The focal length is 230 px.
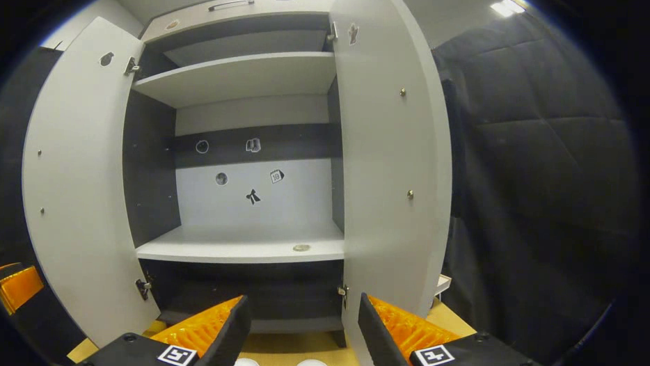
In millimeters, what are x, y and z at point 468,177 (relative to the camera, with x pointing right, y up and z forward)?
(643, 49, 845)

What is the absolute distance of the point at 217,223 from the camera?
634 millimetres

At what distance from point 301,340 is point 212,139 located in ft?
2.392

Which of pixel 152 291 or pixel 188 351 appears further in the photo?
pixel 152 291

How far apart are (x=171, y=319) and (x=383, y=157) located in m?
0.594

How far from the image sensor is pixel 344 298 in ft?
1.259

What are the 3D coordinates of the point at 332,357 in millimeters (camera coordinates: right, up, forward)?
(32, -484, 382)

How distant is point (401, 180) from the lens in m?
0.205

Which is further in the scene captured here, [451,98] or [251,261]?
[451,98]

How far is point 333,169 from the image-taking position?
0.638 m

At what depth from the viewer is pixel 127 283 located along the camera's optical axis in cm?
27.1

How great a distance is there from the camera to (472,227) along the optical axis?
0.806 m

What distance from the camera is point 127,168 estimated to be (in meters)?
0.350

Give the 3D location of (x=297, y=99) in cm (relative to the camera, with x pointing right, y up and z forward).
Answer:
(-8.1, 30.3, 65.6)

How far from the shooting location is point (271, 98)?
2.111 ft

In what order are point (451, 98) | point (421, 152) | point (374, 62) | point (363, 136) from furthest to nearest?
point (451, 98) > point (363, 136) > point (374, 62) > point (421, 152)

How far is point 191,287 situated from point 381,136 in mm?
679

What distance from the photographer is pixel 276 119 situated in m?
0.649

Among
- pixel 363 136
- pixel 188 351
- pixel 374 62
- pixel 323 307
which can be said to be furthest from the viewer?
pixel 323 307

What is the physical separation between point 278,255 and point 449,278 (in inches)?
21.20

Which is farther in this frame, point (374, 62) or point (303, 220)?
point (303, 220)

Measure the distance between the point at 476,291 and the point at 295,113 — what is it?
106.7 cm

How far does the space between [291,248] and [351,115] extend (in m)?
0.302
